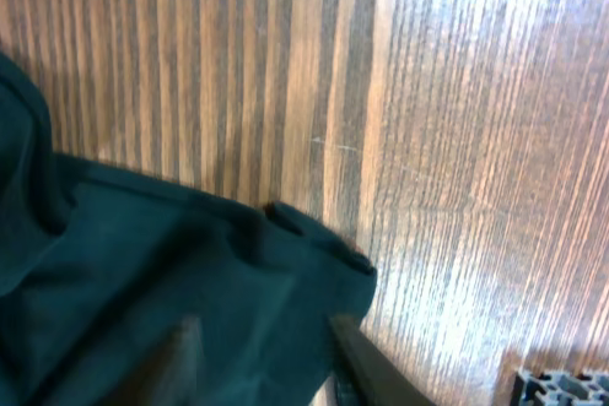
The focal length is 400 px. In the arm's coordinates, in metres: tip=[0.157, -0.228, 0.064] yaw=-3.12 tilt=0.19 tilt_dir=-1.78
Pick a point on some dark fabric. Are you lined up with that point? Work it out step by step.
Dark fabric: pixel (58, 254)
Spot straight below the gripper: (264, 223)
Error right in the picture ≈ -0.087 m
Error up in the picture ≈ -0.014 m
Picture right, in the arm's axes = (cos(yaw), sin(yaw)) = (cos(-3.12), sin(-3.12)) = (-1.000, -0.022)
Picture up, in the arm's axes = (-sin(yaw), cos(yaw)) = (0.022, -1.000)
Move = error right × picture right + error up × picture up = -0.087 × (-1.000, -0.022) + (-0.014) × (0.022, -1.000) = (0.087, 0.016) m
New position = tip + move = (0.157, -0.228) + (0.087, 0.016) = (0.244, -0.212) m
Length of the move = √(0.087² + 0.016²) = 0.088 m
Lined up (within 0.02 m)? 0.088 ≥ 0.02, so no
